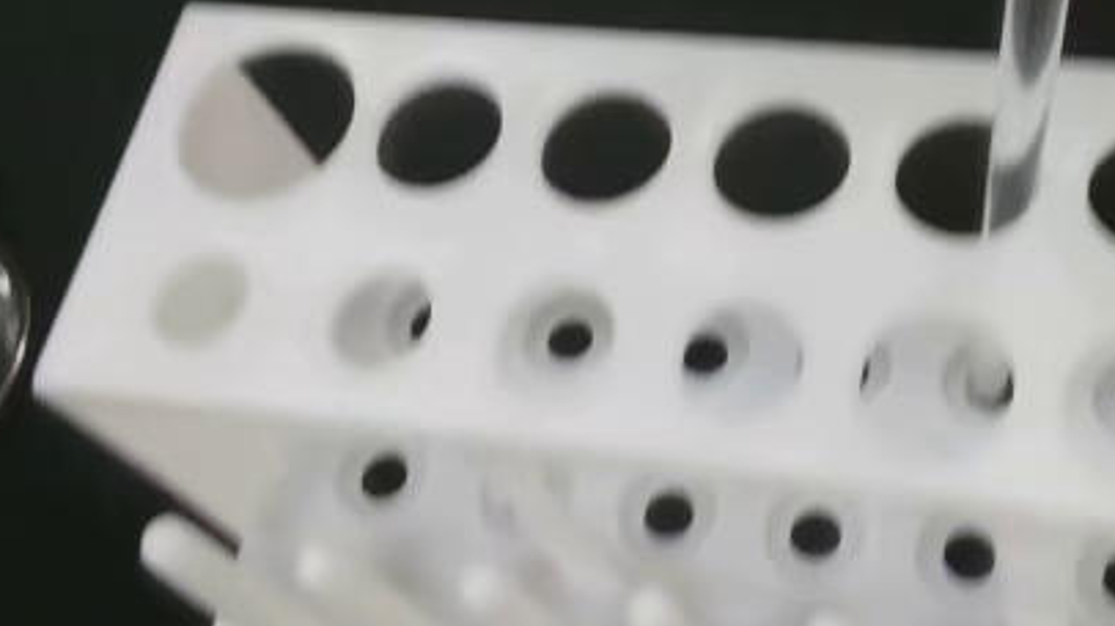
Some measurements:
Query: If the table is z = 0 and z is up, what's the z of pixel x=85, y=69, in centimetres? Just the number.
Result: 0.0
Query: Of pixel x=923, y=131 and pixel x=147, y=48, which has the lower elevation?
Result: pixel x=147, y=48
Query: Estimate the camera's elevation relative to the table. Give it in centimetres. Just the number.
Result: 30.6
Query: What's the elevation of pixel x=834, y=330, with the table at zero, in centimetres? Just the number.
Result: 8.7
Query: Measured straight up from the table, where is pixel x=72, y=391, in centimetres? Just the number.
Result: 8.4
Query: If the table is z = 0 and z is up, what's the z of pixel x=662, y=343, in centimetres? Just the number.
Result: 8.5
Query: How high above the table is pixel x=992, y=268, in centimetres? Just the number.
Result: 8.7
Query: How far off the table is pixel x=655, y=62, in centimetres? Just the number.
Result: 8.7
